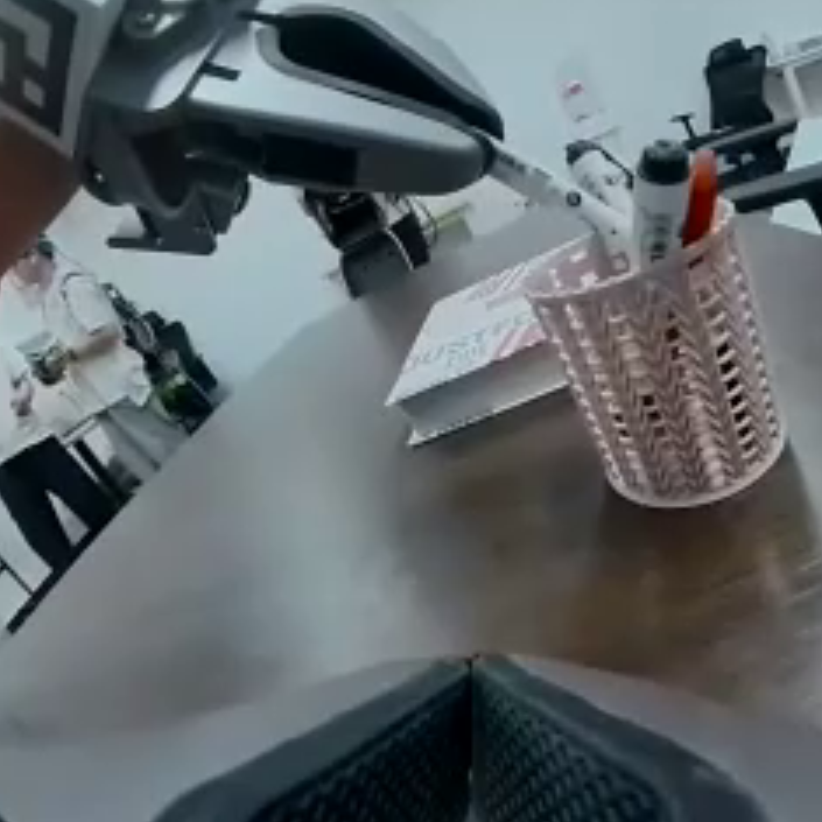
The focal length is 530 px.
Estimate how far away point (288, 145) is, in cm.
16.3
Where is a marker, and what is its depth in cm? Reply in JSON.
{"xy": [662, 180], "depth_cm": 14.4}
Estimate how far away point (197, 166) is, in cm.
18.3
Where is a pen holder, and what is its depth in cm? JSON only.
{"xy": [662, 348], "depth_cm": 17.9}
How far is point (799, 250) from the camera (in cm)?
36.6
